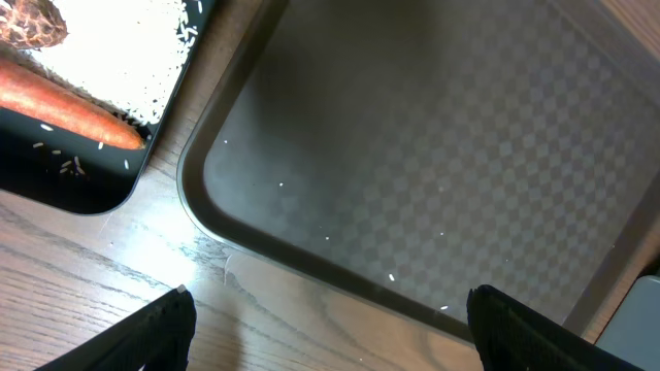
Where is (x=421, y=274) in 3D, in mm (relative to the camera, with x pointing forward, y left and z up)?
(292, -77, -77)

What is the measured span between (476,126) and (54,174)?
0.995ft

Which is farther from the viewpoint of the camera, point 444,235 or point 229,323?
point 444,235

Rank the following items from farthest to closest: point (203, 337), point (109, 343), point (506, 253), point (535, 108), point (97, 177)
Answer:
point (506, 253) → point (535, 108) → point (203, 337) → point (97, 177) → point (109, 343)

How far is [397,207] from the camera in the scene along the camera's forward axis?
0.273 m

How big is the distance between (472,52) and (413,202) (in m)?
0.128

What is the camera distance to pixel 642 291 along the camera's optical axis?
1.146ft

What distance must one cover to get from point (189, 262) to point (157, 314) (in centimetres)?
18.2

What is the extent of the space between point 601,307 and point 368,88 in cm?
33.7

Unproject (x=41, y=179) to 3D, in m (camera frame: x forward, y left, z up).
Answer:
(0.202, 0.177, 0.004)

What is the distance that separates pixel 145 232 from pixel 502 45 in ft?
1.004

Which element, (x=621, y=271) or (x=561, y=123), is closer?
(x=561, y=123)

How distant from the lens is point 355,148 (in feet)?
0.834

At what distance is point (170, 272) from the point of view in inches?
9.55

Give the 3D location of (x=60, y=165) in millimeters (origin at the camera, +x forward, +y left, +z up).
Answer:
(208, 171, 13)

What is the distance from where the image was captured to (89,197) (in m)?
0.207

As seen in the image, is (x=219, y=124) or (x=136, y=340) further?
(x=219, y=124)

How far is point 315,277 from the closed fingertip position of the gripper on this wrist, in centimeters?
17.3

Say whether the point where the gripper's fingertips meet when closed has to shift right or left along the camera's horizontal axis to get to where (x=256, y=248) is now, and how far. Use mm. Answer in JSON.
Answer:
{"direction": "left", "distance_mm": 56}

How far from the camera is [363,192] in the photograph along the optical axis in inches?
10.35

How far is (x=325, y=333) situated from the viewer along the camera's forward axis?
28.3cm

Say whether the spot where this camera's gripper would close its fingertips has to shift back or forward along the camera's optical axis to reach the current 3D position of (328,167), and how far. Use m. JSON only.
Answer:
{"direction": "forward", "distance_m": 0.157}

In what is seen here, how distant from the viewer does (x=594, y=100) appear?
0.980ft

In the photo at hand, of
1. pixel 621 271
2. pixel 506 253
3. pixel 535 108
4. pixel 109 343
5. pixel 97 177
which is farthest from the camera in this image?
pixel 621 271

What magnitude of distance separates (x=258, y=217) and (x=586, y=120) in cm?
30.2

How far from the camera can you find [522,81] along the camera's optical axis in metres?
0.277

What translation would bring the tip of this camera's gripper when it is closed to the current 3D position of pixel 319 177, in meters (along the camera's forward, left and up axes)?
(0.157, 0.009, 0.040)
